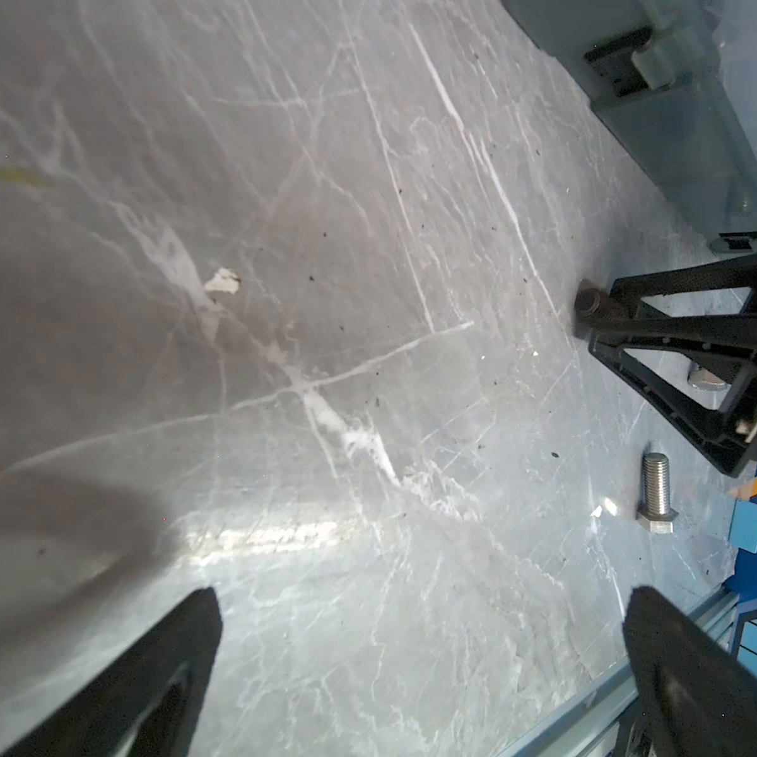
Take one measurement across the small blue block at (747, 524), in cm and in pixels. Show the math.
Actual size: about 5.5 cm
Edges: (743, 549), (752, 502)
Apparent size = sqrt((752 - 743)^2 + (549 - 502)^2) = 48 px
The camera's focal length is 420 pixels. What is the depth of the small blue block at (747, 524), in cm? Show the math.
Distance = focal length * actual size / apparent size = 420 * 5.5 / 48 = 48.1 cm
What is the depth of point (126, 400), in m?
0.095
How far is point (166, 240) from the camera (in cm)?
9.5
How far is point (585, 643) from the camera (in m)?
0.285
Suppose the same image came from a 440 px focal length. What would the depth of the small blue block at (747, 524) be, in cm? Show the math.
Distance = focal length * actual size / apparent size = 440 * 5.5 / 48 = 50.4 cm
